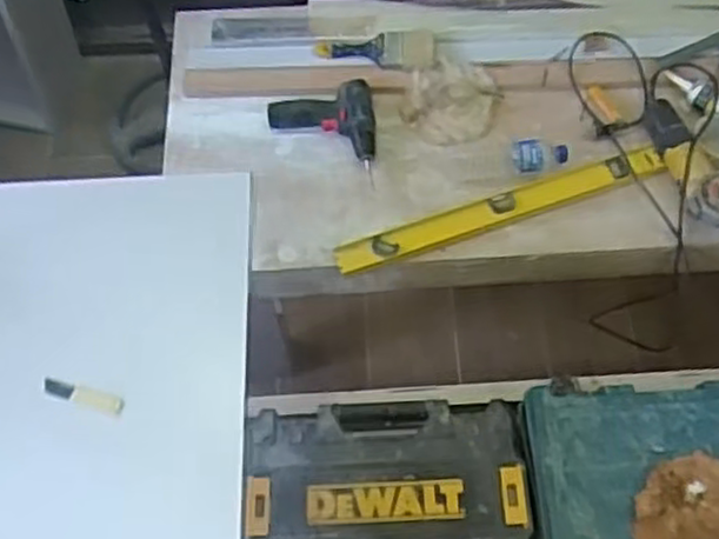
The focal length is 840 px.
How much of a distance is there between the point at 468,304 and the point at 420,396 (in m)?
0.566

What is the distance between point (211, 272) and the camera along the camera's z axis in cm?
106.9

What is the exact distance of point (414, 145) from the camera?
1.540 meters

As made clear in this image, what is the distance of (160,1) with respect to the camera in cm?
198.2

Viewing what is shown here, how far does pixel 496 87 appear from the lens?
1562 millimetres

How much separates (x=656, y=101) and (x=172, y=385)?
3.368 feet

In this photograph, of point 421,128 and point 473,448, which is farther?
point 421,128

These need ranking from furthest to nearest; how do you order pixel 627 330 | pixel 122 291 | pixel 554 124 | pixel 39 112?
pixel 39 112
pixel 627 330
pixel 554 124
pixel 122 291

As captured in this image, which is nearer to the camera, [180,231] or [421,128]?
[180,231]

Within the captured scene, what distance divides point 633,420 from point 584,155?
493mm

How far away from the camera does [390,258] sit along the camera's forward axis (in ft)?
4.603

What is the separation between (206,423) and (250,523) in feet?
1.215

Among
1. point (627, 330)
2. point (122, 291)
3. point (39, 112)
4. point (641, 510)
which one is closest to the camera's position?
point (122, 291)

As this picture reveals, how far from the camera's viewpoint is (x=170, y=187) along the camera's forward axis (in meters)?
1.133

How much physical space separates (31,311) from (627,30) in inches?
45.94

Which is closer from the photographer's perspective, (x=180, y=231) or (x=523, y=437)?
(x=180, y=231)

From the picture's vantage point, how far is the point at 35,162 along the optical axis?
2265 mm

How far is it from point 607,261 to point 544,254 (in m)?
0.109

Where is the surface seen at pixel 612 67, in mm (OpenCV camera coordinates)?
(472, -377, 1548)

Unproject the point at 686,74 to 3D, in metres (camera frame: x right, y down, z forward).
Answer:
(0.609, -0.363, 1.538)

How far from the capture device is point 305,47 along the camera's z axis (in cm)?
161.1

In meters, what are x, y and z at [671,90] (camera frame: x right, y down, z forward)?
(0.576, -0.332, 1.527)

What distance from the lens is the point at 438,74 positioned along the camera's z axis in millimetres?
1577
